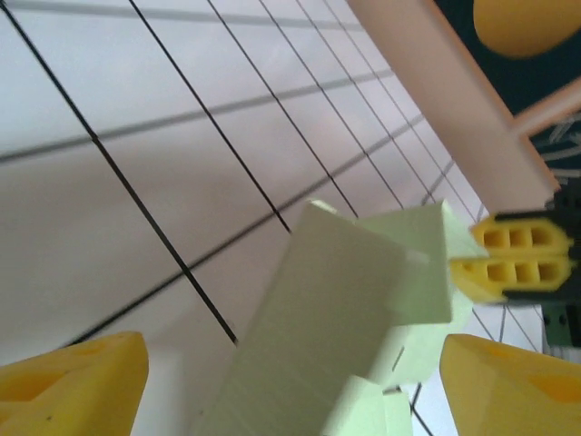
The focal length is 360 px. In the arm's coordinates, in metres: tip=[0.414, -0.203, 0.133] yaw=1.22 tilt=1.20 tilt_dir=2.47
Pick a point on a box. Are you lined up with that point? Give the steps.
Box: at (345, 300)
Spot straight below the gripper: (131, 406)
Offset right in the picture ≈ 0.013 m
Offset up in the picture ≈ 0.014 m
Picture right, in the arm's axes = (cos(yaw), sin(yaw)) = (cos(1.22), sin(1.22)) = (0.344, 0.939)
Picture up, in the arm's axes = (-sin(yaw), cos(yaw)) = (-0.939, 0.344)
Move = offset right × picture right + offset up × picture up = 0.013 × (0.344, 0.939) + 0.014 × (-0.939, 0.344) = (-0.009, 0.017) m
Target = tip + move = (0.414, -0.203) + (-0.009, 0.017) = (0.405, -0.186) m
Length of the move = √((-0.009)² + 0.017²) = 0.019 m
Lined up (within 0.02 m)? 0.019 < 0.02, so yes
